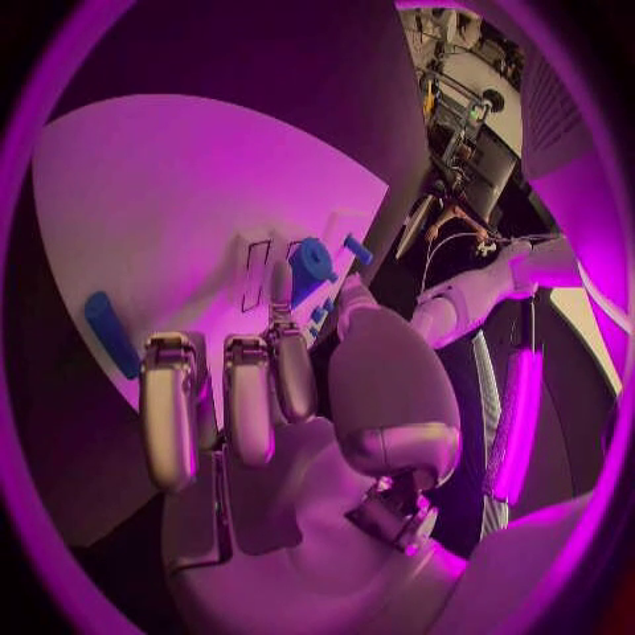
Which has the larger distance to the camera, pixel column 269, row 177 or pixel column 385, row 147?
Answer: pixel column 385, row 147
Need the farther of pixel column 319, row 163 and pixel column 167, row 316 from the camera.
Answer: pixel column 319, row 163
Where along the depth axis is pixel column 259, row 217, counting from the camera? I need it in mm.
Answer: 119 millimeters
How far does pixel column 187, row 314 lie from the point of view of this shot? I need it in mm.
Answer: 112 millimeters
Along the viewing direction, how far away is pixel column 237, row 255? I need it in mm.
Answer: 123 millimeters
